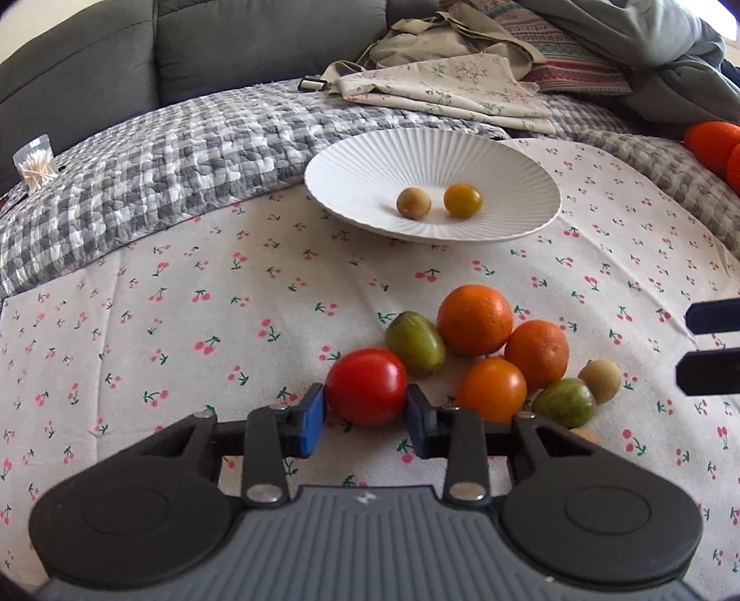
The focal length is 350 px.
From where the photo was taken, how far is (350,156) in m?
0.309

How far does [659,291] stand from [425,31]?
0.719m

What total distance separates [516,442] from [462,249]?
19.5 centimetres

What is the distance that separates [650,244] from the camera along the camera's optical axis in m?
0.254

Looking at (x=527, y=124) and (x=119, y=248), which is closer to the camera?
(x=119, y=248)

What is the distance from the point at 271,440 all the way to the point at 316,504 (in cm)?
3.1

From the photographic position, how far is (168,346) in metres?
0.201

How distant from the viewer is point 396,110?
1.221 ft

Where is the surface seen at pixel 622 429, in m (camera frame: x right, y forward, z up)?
(0.143, 0.144, -0.066)

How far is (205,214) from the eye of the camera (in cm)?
30.1

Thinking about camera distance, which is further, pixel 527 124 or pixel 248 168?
pixel 527 124

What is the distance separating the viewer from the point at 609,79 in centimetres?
43.1

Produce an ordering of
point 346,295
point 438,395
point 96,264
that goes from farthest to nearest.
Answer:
point 96,264
point 346,295
point 438,395

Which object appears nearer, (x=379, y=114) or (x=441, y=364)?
(x=441, y=364)

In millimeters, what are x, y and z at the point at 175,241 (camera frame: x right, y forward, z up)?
(-177, 282, 65)

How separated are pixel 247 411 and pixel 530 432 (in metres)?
0.142

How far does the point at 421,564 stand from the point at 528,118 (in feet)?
1.736

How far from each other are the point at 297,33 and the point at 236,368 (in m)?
0.774

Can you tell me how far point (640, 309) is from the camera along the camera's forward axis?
202mm

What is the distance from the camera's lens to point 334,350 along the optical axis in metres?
0.194

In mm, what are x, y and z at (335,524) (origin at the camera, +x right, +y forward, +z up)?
(-5, 51, -37)

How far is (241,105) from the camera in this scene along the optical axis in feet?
1.414

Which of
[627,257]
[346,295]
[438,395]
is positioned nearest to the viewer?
[438,395]
